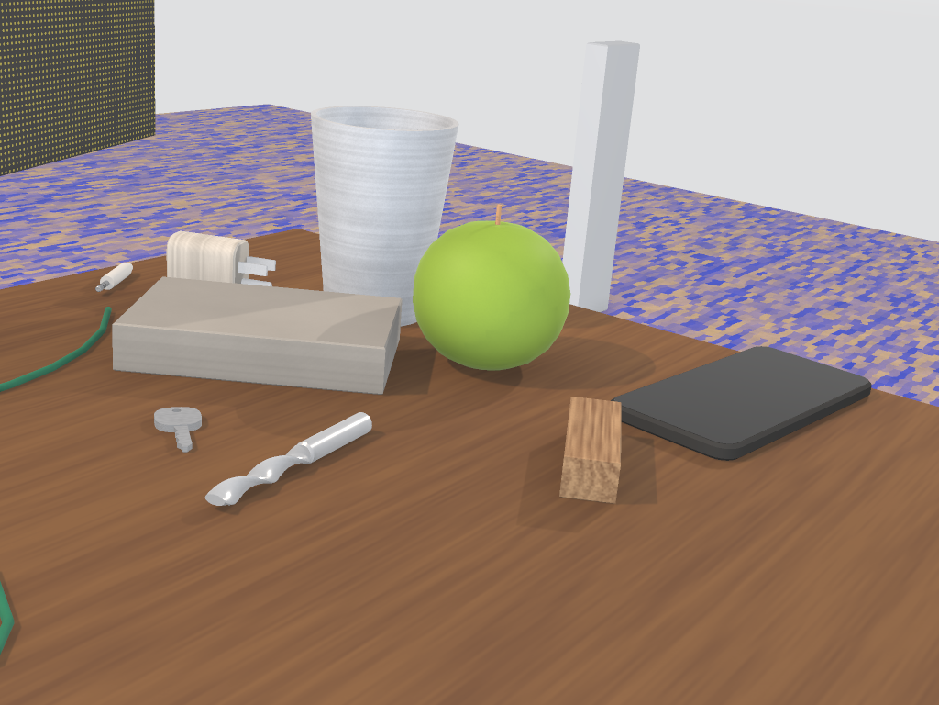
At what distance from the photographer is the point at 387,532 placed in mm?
460

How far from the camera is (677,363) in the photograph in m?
0.674

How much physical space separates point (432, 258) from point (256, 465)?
0.560ft

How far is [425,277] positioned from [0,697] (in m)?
0.320

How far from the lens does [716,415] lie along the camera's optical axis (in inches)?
22.86

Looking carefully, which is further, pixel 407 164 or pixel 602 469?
pixel 407 164

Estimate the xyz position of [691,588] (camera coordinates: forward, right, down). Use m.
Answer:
(0.438, 0.081, 0.086)

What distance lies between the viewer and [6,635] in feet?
1.221

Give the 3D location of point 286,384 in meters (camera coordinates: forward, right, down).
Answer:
(0.592, -0.090, 0.016)

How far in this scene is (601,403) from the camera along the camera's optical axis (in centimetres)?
55.3

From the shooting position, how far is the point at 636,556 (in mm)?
458

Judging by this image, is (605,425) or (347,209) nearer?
(605,425)

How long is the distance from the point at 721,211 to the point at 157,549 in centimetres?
476.8

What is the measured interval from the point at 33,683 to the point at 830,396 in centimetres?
41.7

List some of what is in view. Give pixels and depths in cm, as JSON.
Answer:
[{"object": "phone", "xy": [741, 401], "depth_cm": 60.1}, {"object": "charger", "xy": [215, 259], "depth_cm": 69.6}]

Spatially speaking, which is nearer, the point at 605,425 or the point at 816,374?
the point at 605,425

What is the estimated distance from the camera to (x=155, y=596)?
1.328 feet

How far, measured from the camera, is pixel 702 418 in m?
0.576
